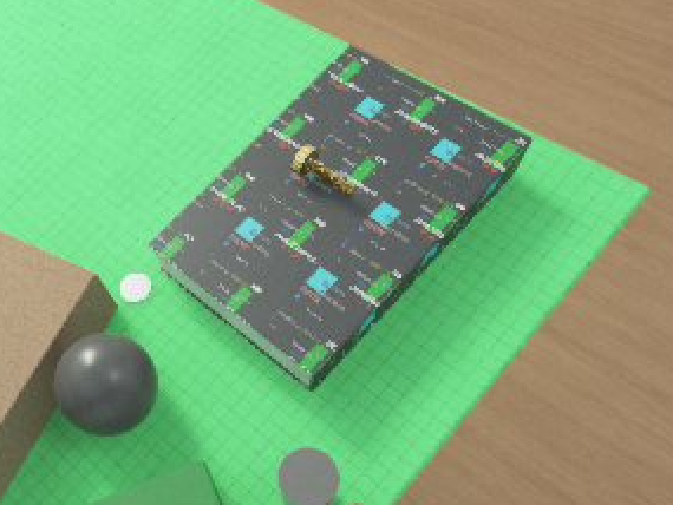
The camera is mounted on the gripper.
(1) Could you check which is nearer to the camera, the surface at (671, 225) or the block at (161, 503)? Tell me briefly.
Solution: Should be the block at (161, 503).
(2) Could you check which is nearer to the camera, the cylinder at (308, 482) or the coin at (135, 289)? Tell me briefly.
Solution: Should be the cylinder.
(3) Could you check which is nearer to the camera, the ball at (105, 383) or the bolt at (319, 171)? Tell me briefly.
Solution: Should be the ball.
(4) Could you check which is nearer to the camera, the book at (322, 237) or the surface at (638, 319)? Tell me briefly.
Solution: Should be the book at (322, 237).
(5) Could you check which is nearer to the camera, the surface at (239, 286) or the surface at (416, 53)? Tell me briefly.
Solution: Should be the surface at (239, 286).
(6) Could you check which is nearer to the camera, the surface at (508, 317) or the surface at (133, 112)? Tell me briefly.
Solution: Should be the surface at (508, 317).
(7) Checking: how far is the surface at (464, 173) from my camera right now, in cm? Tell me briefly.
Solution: Roughly 42.1 cm.
